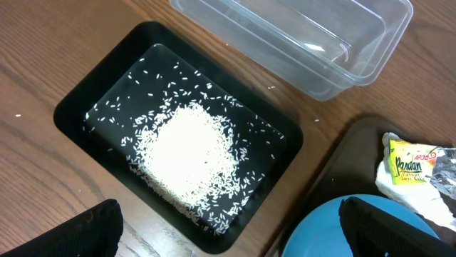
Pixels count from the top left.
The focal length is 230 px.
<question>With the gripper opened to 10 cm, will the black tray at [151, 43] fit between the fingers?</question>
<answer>no</answer>
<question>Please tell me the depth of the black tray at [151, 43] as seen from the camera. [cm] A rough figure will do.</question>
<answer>~34 cm</answer>
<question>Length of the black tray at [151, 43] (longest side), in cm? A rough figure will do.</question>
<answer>~28 cm</answer>
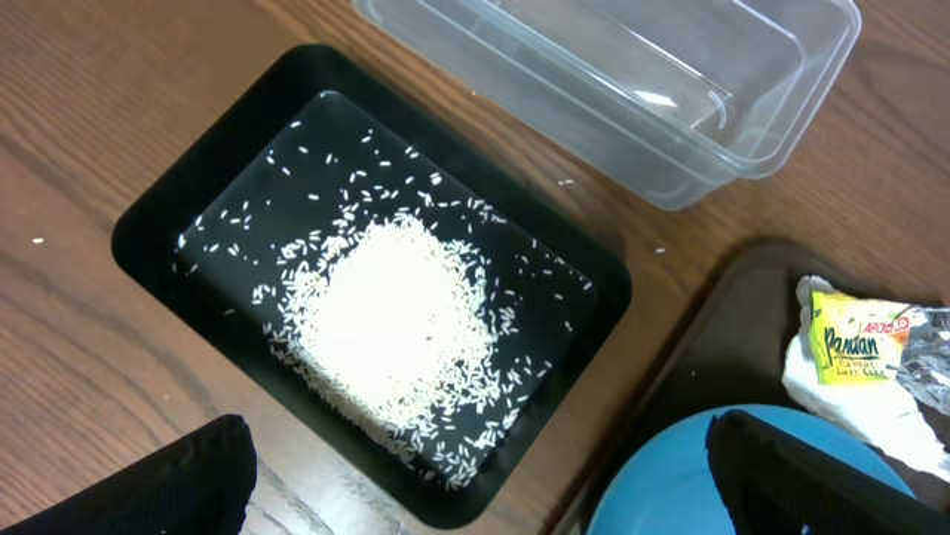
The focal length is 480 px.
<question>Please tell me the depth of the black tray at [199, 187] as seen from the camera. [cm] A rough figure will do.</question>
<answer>~31 cm</answer>
